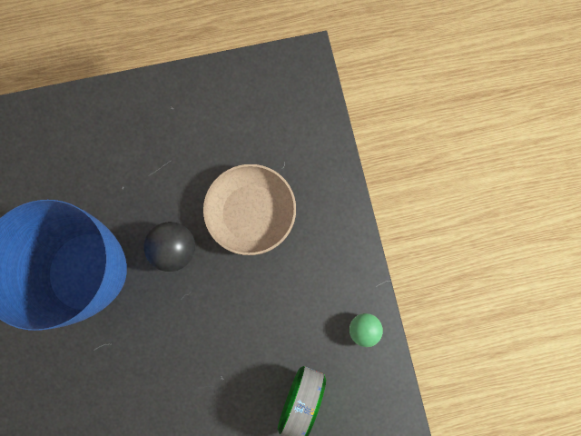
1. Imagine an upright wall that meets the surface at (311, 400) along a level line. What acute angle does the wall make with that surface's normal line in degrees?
Around 19°
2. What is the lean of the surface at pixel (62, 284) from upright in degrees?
Around 90°
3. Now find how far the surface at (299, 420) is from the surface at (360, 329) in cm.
Around 14 cm
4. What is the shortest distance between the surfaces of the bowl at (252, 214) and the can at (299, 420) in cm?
Around 15 cm
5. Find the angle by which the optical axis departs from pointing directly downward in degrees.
Around 11°
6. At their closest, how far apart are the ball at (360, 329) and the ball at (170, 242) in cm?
Around 23 cm
